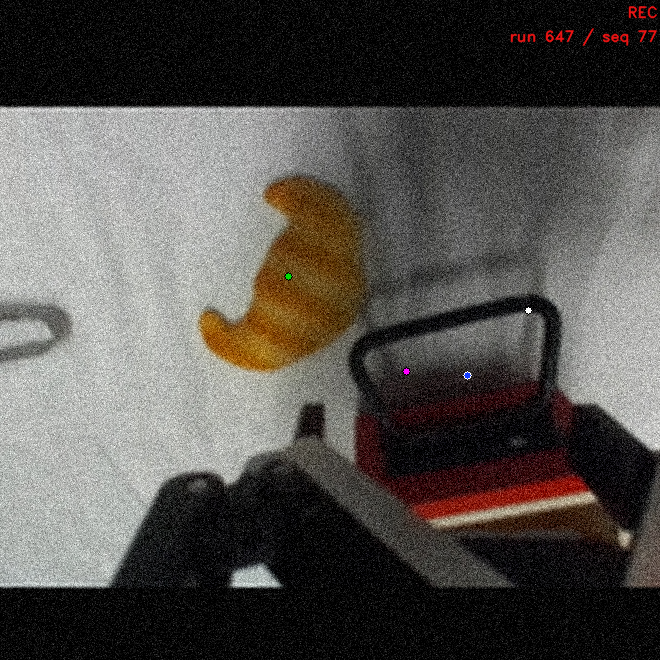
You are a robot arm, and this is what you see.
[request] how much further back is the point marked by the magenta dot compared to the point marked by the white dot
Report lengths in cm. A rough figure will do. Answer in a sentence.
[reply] With the point marked by the white dot set to zero depth, the point marked by the magenta dot sits at 4 cm.
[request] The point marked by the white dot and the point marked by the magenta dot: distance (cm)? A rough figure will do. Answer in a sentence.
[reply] The actual distance between the point marked by the white dot and the point marked by the magenta dot is close to 8 cm.
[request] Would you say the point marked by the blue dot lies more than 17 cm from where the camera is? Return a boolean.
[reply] true
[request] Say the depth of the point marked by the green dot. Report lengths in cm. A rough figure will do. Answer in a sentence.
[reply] The range from the camera to the point marked by the green dot is 23 cm.
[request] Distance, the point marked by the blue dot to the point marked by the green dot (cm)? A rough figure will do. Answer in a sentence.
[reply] Between the point marked by the blue dot and the point marked by the green dot, the distance is 12 cm.
